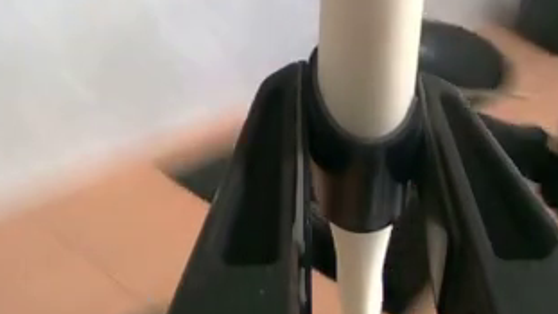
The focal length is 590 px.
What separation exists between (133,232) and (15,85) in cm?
24.6

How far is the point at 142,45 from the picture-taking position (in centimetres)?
92.1

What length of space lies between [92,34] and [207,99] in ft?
1.024

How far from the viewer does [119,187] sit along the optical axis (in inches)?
35.35

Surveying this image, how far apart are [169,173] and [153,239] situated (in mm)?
170

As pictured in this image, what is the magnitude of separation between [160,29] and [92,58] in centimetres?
13.0

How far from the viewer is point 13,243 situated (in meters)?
0.738

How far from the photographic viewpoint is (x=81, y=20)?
81.1 centimetres

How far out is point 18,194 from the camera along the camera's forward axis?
2.756ft

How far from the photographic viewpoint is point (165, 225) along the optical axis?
2.745 feet

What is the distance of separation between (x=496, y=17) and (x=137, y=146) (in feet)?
4.948

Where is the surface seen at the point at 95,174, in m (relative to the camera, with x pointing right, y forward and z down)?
(-0.278, 0.918, 0.026)

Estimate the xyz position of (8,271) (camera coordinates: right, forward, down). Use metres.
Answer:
(-0.307, 0.694, 0.129)

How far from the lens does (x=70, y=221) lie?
2.629 ft

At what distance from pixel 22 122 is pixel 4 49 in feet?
0.368

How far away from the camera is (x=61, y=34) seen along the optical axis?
79.5cm

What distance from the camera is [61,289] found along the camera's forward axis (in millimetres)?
684

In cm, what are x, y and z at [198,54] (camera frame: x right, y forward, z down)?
(-14.1, 103.4, -18.1)
